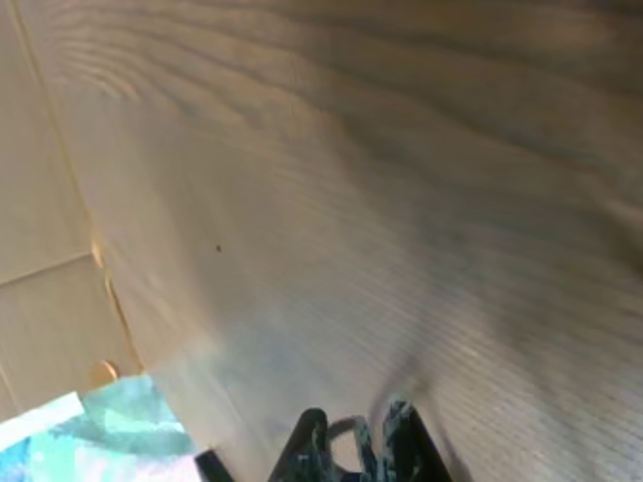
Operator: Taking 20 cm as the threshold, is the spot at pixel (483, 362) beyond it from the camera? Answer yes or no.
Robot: No.
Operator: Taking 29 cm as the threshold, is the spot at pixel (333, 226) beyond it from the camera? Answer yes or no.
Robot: No.
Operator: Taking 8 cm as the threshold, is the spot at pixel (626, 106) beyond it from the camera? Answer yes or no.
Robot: Yes.
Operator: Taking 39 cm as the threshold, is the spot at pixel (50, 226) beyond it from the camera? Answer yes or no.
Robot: Yes.
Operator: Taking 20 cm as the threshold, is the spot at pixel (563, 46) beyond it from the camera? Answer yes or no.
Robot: No.
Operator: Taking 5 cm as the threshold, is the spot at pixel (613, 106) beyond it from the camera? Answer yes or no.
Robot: Yes.
